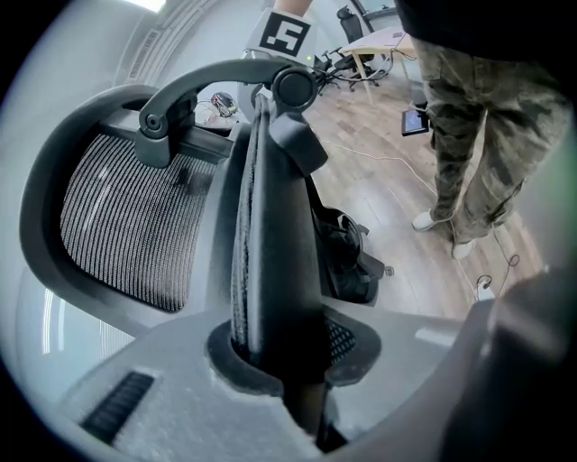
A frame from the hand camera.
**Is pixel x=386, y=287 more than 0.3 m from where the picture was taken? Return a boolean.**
true

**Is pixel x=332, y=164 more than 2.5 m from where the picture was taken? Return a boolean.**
false

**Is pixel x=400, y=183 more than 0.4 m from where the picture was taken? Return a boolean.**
true

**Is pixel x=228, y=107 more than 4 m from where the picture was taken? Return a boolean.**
false

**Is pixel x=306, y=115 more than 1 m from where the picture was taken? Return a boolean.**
true

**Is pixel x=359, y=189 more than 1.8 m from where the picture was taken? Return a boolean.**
false

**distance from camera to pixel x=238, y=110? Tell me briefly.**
Approximately 1.5 m.

